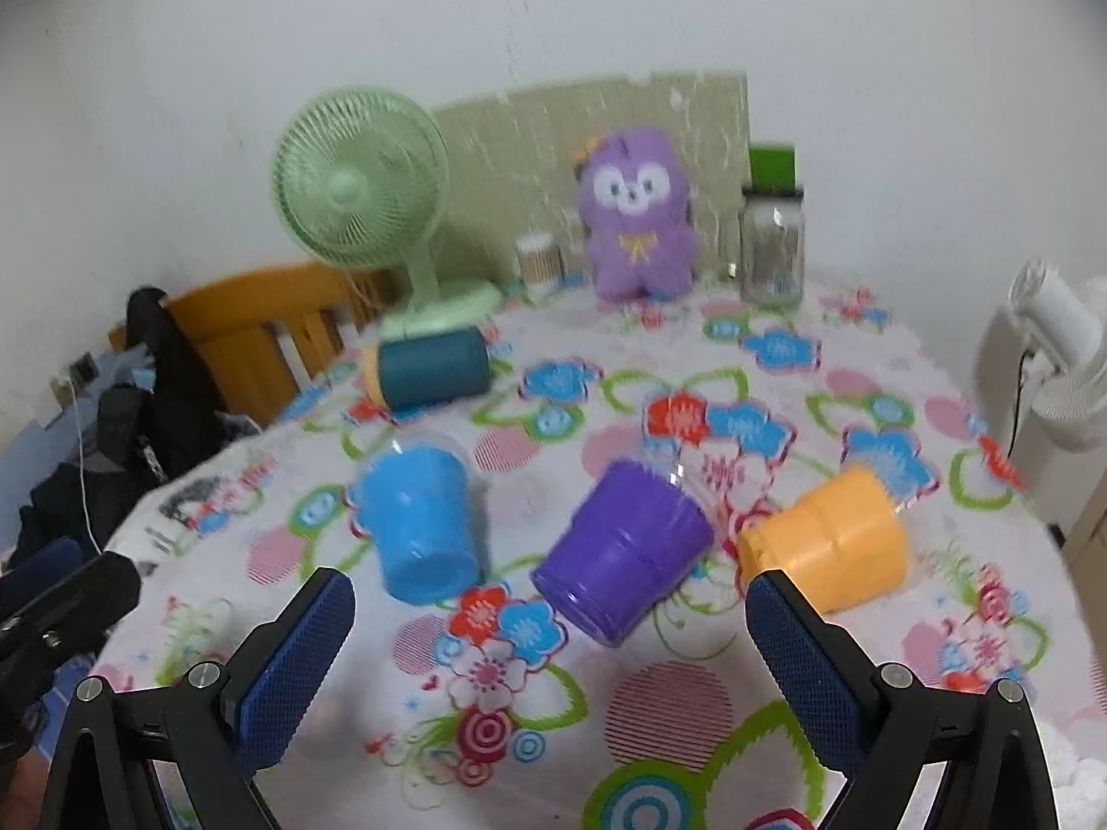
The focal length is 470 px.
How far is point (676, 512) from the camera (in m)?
0.20
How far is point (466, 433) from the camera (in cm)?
38.7
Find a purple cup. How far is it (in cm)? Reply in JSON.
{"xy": [631, 542], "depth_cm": 20.1}
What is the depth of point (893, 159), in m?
0.43
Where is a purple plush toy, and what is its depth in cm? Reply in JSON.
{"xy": [631, 180], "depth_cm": 49.1}
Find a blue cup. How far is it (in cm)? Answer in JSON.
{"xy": [413, 496], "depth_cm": 24.6}
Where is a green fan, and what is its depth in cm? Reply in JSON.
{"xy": [358, 170], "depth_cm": 40.2}
